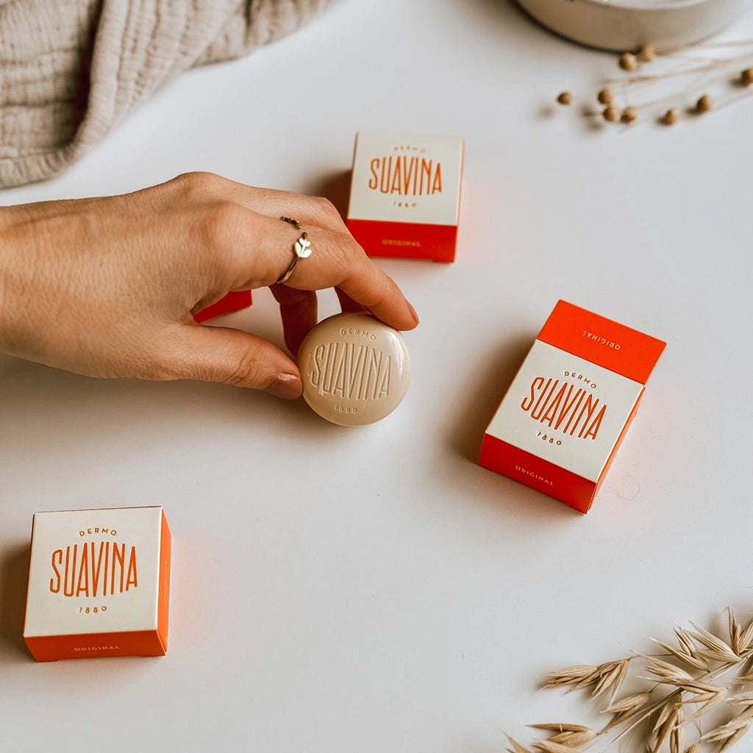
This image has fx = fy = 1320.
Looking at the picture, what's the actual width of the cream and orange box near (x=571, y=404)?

3.6 cm

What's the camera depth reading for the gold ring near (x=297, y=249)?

38.1 cm

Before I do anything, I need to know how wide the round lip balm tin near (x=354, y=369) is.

3.5 cm

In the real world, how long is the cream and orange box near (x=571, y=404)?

5.5 cm

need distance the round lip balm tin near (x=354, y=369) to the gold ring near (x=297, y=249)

4.1 cm

